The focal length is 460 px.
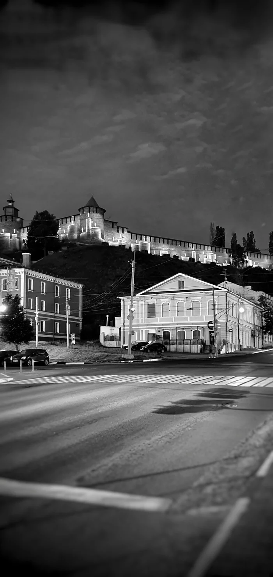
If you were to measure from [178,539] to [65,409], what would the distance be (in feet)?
23.7

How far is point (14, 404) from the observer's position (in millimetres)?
11938

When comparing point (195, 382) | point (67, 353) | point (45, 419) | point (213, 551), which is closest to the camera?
point (213, 551)

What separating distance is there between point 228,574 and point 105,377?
17.9 meters

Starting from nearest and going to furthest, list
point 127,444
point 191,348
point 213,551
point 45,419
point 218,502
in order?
point 213,551
point 218,502
point 127,444
point 45,419
point 191,348

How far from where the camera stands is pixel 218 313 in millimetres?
65000

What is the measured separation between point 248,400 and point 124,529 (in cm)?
859

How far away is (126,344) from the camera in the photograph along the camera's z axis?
66.9m

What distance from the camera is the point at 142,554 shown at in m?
3.61

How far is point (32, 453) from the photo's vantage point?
6.62m

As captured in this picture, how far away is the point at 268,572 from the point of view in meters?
3.40

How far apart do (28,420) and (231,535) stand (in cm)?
620

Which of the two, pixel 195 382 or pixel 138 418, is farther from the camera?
pixel 195 382

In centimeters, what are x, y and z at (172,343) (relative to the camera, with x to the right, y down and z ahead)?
(505, 761, 6369)

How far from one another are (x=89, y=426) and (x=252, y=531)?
500 centimetres

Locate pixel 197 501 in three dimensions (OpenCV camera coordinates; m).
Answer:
(0.62, 2.18, 4.69)

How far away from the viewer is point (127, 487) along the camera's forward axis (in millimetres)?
5160

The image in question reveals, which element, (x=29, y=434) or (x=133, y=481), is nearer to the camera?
(x=133, y=481)

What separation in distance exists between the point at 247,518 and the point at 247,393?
9.91 metres

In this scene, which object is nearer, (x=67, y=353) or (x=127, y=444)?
(x=127, y=444)

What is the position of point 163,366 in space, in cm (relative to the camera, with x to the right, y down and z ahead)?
(175, 511, 3014)

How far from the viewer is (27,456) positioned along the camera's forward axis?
21.2ft

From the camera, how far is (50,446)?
701 cm
